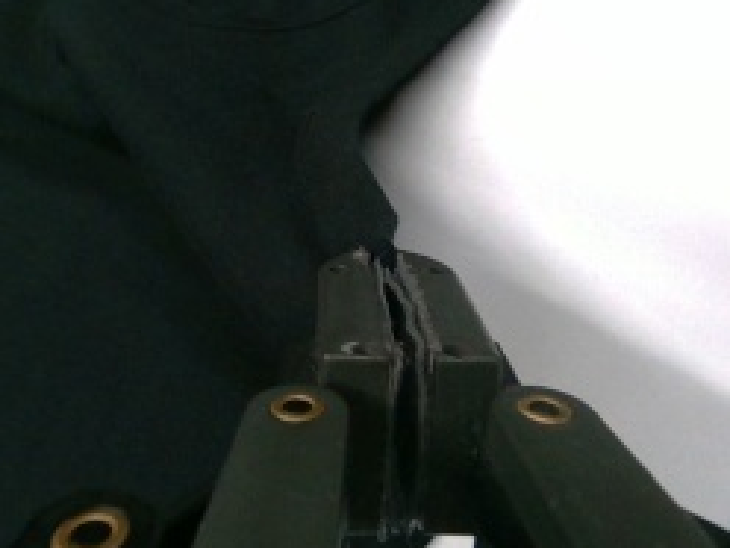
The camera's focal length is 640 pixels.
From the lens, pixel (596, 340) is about 17.3 centimetres away.
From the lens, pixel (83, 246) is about 23.1 centimetres away.
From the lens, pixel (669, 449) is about 15.7 centimetres away.
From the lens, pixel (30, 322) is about 22.1 centimetres away.
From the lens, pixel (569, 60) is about 21.9 centimetres away.
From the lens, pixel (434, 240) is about 19.9 centimetres away.
